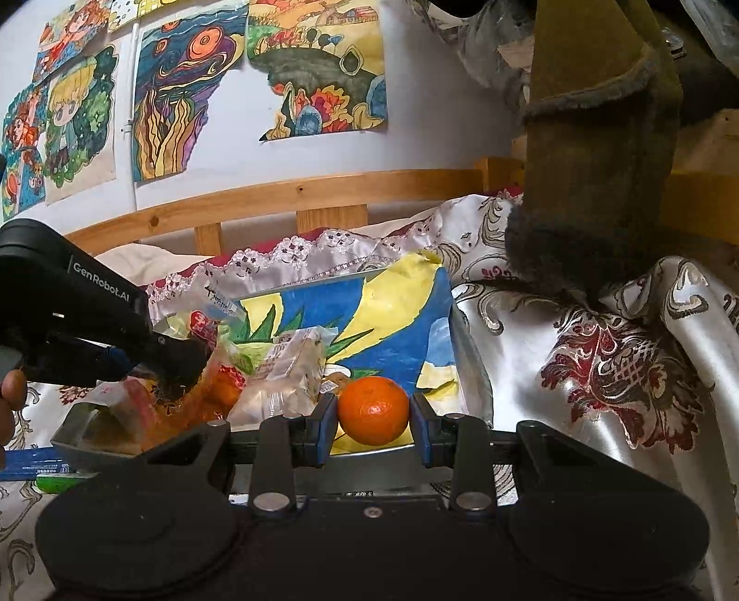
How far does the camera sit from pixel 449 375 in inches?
8.65

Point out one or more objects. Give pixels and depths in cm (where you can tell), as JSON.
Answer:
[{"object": "mandarin", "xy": [373, 409], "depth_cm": 12.9}, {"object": "clear wrapped snack", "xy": [286, 374]}]

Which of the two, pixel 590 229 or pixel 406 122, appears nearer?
pixel 590 229

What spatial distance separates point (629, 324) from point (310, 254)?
1.274 ft

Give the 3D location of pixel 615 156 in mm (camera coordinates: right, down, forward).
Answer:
(160, -108, 168)

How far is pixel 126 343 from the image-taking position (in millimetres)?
125

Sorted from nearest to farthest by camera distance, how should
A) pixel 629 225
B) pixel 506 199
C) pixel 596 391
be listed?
pixel 596 391 → pixel 629 225 → pixel 506 199

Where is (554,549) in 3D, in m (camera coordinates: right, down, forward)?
(0.028, 0.036, 0.040)

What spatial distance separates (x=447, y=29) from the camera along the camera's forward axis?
0.39 meters

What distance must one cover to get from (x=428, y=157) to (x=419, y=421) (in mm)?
580

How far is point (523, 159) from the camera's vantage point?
503 millimetres

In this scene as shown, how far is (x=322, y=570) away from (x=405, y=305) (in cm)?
30.0

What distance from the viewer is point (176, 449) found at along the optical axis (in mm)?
72

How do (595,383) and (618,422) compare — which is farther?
(595,383)

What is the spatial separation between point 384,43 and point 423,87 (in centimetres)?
12.0

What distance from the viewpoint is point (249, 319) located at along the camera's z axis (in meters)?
0.38

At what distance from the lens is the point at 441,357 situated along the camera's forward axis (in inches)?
9.31

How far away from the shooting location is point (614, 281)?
0.22m
